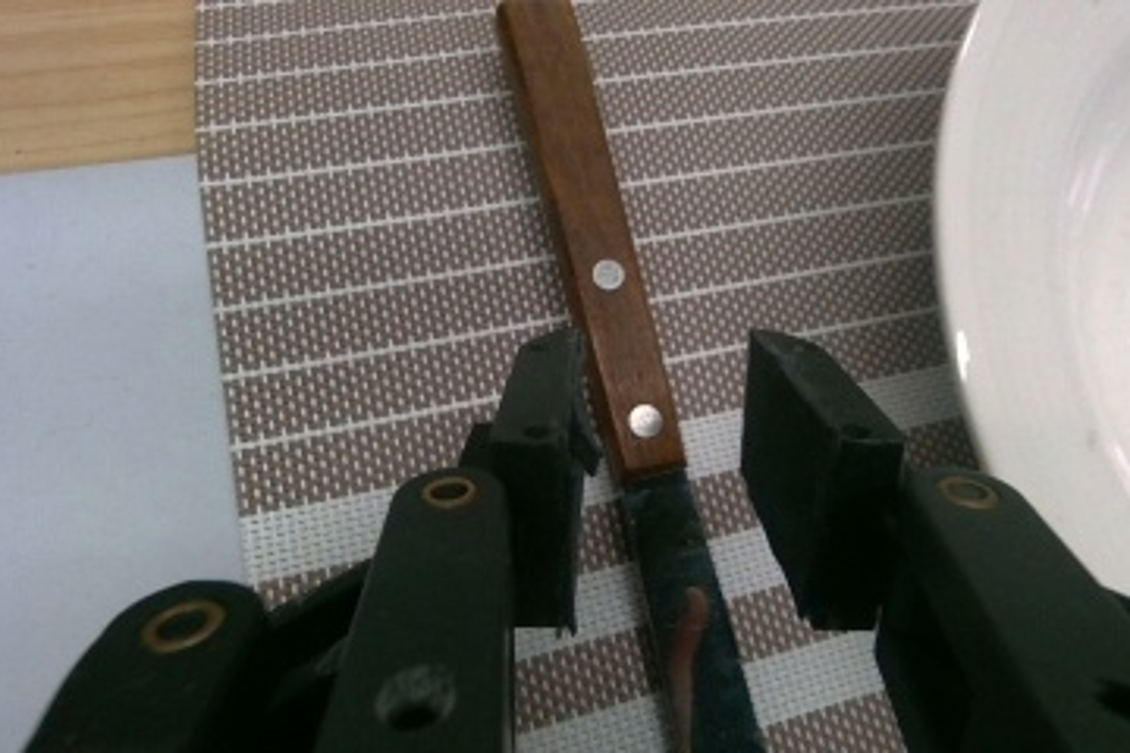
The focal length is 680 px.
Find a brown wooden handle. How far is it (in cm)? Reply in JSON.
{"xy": [560, 73], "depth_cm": 13.5}
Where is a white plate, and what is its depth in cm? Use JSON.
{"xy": [1097, 211], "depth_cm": 14.4}
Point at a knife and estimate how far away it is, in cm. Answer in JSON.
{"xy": [695, 647], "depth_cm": 10.4}
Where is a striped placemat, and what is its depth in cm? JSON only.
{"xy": [387, 283], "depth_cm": 13.2}
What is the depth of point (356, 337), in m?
0.13
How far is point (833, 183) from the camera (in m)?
0.15
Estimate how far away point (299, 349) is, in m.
0.13
